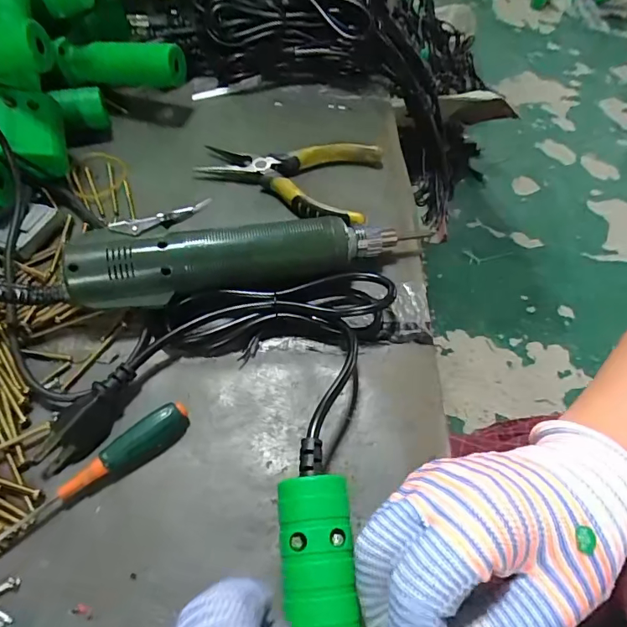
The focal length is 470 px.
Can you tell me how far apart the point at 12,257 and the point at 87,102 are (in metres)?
0.161

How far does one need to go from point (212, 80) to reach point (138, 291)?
11.27 inches

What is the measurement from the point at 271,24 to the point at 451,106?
95.0cm

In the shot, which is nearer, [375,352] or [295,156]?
[375,352]

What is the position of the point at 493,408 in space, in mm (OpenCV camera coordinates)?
(429, 227, 1116)

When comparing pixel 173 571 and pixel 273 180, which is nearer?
pixel 173 571

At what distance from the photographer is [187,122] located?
0.436m

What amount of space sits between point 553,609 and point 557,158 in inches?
68.22

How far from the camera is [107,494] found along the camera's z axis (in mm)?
258

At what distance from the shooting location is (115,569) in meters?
0.240

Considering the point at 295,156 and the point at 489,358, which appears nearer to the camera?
the point at 295,156

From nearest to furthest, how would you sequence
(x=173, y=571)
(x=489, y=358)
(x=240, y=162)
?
(x=173, y=571) < (x=240, y=162) < (x=489, y=358)

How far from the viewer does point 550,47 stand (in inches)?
79.47

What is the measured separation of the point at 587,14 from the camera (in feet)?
7.185

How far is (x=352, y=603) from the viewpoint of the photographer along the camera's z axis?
7.70 inches

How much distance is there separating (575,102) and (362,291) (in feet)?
6.401

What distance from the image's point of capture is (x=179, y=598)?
0.764 ft

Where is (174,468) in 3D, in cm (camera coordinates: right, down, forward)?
(-7.9, 8.9, 26.7)

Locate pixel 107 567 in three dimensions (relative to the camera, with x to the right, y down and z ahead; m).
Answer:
(-0.106, 0.131, 0.240)

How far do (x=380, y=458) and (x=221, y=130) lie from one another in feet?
1.034

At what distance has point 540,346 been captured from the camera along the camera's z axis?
1.194m

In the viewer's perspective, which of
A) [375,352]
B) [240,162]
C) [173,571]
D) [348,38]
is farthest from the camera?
[348,38]

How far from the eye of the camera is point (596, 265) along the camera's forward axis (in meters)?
1.343
